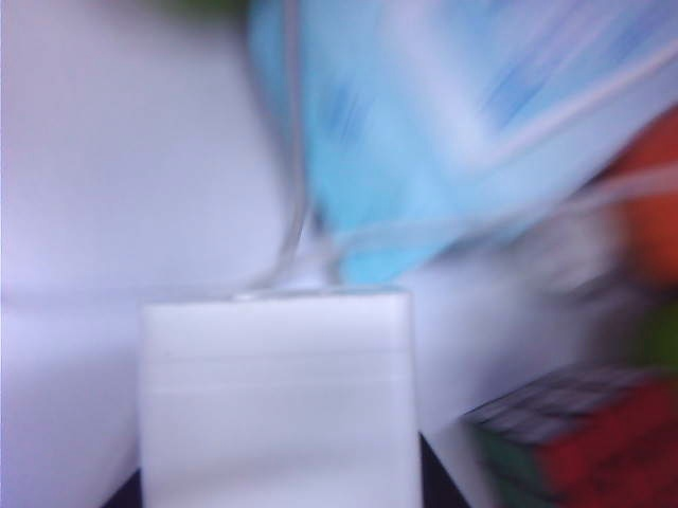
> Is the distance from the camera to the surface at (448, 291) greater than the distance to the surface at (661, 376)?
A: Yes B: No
A
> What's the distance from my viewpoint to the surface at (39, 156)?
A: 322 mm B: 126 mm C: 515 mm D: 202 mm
D
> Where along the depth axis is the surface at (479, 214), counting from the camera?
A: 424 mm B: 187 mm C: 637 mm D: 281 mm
B
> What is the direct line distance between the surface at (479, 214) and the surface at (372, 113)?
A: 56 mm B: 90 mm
A
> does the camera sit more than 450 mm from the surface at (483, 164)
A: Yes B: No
B
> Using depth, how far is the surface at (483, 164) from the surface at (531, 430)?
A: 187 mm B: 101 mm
B
